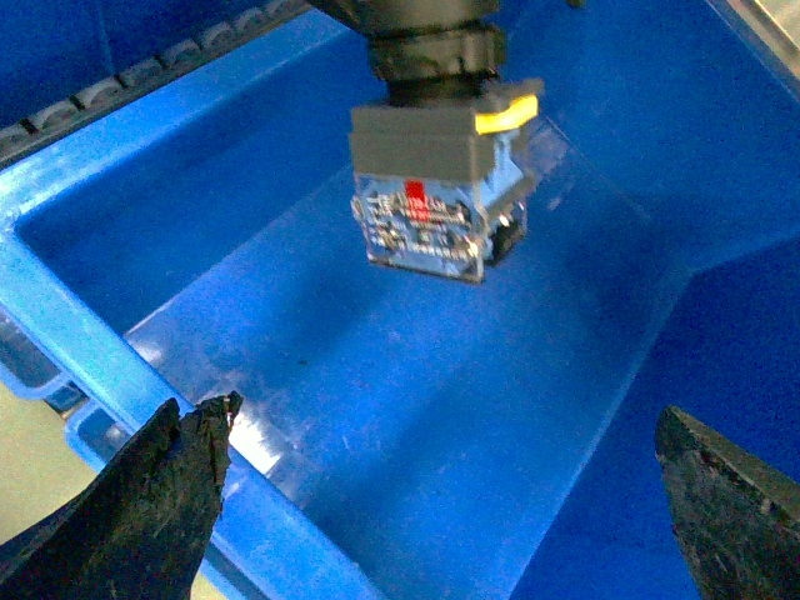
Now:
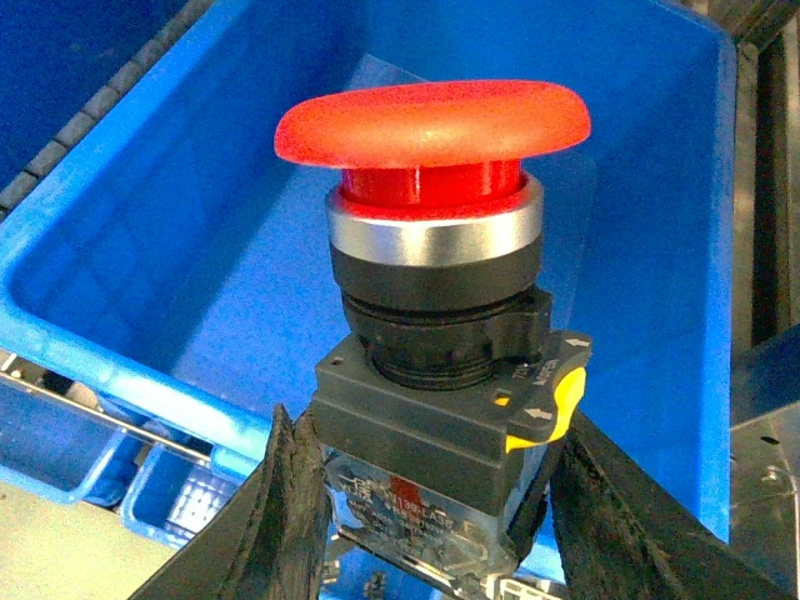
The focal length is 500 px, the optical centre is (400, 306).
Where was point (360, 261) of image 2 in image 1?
moved
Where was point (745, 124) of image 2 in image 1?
out of view
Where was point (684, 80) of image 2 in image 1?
out of view
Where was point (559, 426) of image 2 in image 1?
on the gripper
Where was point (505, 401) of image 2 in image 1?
moved
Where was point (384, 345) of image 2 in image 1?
on the gripper
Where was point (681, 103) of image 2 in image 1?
out of view
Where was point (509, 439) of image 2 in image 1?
moved
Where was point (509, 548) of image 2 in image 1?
on the gripper
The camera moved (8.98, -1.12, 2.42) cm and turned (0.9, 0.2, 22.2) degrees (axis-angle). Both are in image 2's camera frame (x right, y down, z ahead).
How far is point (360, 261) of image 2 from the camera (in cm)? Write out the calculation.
In image 1: it moved, so can't triangulate
Estimated depth: about 6.8 cm
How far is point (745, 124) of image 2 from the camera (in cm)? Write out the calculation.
In image 1: out of view, so can't triangulate
Estimated depth: about 66.4 cm
